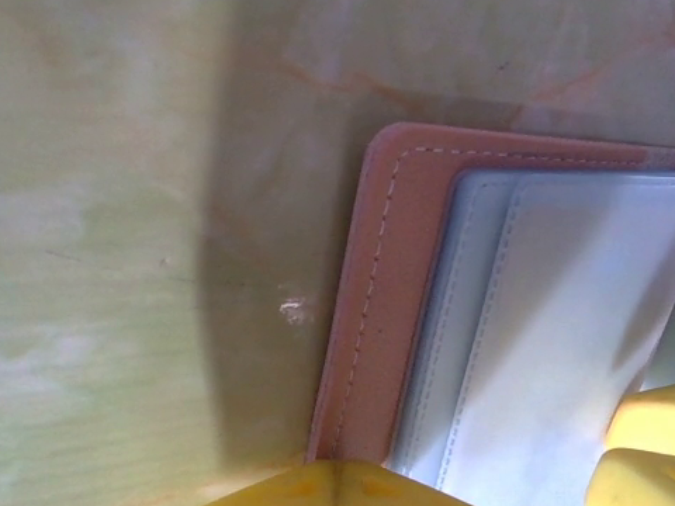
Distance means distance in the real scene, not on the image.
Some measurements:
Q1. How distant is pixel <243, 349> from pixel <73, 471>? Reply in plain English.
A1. My estimate is 0.03 m.

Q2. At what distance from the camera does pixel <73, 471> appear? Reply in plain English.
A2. The depth is 0.07 m.

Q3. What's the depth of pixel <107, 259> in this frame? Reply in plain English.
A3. Pixel <107, 259> sits about 0.06 m away.

